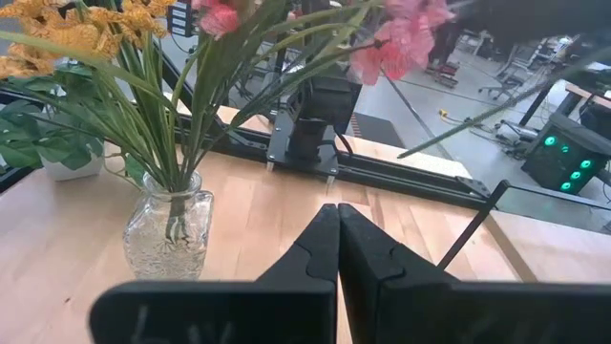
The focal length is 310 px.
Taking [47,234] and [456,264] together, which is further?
[456,264]

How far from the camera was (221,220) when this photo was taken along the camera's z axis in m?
0.404

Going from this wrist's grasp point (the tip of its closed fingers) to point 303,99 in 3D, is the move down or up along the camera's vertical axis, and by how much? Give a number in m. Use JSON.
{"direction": "up", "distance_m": 0.130}

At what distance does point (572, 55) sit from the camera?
304.9 cm

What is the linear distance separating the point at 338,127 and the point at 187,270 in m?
0.361

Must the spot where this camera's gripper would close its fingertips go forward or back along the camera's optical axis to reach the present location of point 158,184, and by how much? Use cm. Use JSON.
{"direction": "forward", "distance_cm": 13.0}

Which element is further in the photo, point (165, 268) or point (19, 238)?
point (19, 238)

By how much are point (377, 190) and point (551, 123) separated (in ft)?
10.572

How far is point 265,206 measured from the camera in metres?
0.448

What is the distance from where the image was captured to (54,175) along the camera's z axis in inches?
15.07

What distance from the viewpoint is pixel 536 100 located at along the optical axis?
3538mm

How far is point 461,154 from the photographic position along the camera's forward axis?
2.946 meters

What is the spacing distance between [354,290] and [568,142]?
3.421 meters

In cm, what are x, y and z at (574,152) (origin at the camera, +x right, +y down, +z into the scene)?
(225.9, -15.1, 256.5)

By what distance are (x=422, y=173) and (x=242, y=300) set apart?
2.041 feet

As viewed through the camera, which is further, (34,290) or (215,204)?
(215,204)

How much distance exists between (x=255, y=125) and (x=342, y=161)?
188 millimetres

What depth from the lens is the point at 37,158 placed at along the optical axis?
0.993 feet

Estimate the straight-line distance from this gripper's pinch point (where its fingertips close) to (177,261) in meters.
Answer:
0.187

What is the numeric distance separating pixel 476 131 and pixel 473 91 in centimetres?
83.5

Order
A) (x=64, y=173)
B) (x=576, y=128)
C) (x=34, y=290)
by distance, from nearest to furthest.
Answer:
(x=34, y=290)
(x=64, y=173)
(x=576, y=128)

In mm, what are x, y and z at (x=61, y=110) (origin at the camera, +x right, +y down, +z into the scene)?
(-265, -65, 333)

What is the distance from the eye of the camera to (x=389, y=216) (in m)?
0.502

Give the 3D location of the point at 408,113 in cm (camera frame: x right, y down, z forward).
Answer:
(118.1, -65.5, 353.5)

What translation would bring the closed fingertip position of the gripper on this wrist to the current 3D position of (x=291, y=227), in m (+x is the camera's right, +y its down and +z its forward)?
(-0.029, 0.060, 0.315)

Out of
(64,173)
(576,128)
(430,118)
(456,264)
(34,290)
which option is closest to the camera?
(34,290)

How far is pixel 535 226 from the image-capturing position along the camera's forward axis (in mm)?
299
